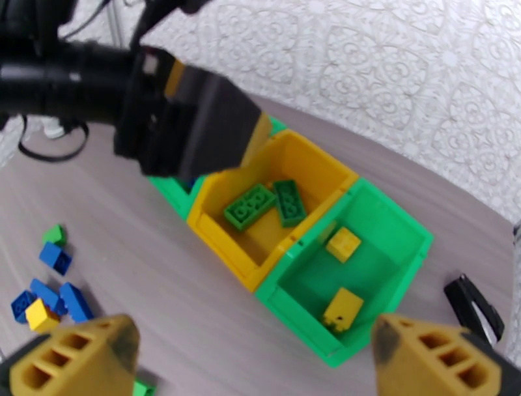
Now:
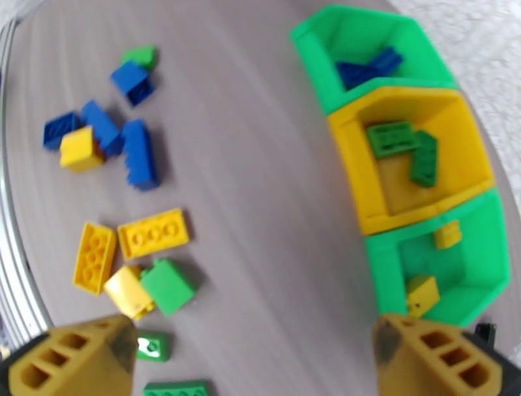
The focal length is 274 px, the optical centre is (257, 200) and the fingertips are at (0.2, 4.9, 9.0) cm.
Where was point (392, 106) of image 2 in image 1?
[233, 181]
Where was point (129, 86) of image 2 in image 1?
[53, 261]
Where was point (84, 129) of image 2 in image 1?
[36, 301]
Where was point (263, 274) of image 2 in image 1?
[196, 358]
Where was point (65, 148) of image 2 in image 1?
[29, 317]
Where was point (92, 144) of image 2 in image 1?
[45, 309]
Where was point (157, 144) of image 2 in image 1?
[88, 296]
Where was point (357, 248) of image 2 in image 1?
[255, 304]
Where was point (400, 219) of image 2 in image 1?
[269, 261]
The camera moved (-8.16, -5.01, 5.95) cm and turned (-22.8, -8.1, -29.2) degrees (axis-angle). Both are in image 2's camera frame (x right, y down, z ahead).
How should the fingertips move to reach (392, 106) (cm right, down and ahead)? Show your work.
In image 1: (233, 181)
Lens distortion: too large to triangulate
Depth ~ 23.4 cm
Right of the camera ~ 13.5 cm
Down from the camera ~ -9.4 cm
Offset = (right, down, depth) - fingertips = (13.5, -9.4, 23.4) - (0.2, 4.9, 9.0) = (13.3, -14.3, 14.4) cm
Between the fingers? no
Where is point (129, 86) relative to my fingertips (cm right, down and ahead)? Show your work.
In image 1: (53, 261)
Lens distortion: too large to triangulate
Depth ~ 23.8 cm
Right of the camera ~ -13.1 cm
Down from the camera ~ -11.8 cm
Offset = (right, down, depth) - fingertips = (-13.1, -11.8, 23.8) - (0.2, 4.9, 9.0) = (-13.3, -16.7, 14.8) cm
Between the fingers? no
